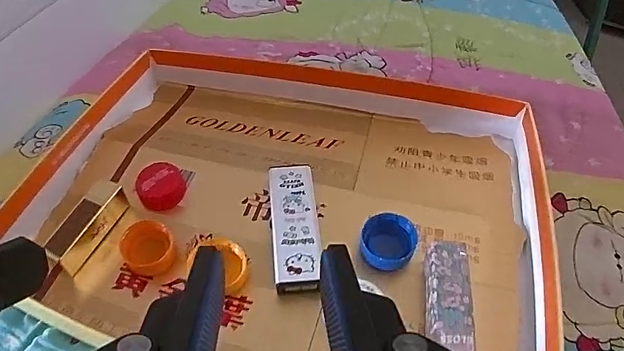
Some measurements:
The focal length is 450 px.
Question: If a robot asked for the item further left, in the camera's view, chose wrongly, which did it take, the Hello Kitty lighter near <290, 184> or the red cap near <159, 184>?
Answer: the Hello Kitty lighter

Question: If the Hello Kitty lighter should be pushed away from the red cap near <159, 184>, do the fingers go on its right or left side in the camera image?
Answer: left

